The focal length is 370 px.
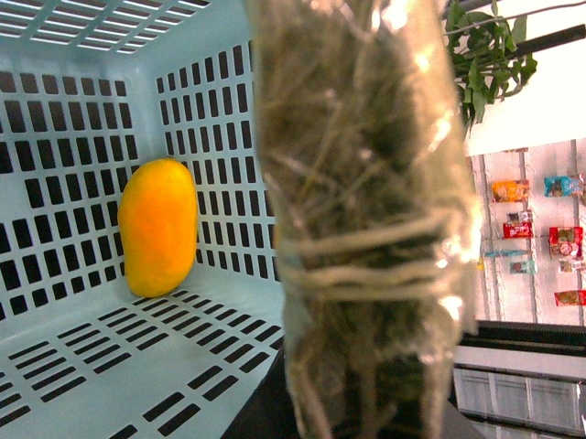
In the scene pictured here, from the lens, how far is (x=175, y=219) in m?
0.309

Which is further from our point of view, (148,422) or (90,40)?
(90,40)

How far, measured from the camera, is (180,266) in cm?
32.2

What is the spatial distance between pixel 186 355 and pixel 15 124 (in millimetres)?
210

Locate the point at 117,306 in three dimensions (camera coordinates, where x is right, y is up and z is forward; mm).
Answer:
(-149, -70, 309)

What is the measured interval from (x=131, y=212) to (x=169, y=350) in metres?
0.116

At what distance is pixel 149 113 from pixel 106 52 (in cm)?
5.4

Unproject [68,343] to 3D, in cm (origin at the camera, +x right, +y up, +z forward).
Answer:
(-16.6, -8.8, 26.7)

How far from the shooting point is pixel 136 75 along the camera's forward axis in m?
0.302

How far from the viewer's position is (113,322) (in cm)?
28.7

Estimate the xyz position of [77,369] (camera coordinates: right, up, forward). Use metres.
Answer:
(-0.143, -0.096, 0.240)

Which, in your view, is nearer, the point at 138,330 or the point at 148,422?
the point at 148,422

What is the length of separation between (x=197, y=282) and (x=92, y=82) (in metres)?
0.187

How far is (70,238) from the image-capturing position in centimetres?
30.1

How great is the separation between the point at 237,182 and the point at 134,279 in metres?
0.125

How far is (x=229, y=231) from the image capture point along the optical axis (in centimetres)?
31.6

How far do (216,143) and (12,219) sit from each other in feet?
0.531

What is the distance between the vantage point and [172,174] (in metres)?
0.303

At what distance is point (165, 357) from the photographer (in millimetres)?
245

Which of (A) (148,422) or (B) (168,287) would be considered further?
(B) (168,287)

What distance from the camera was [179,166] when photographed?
0.307 metres
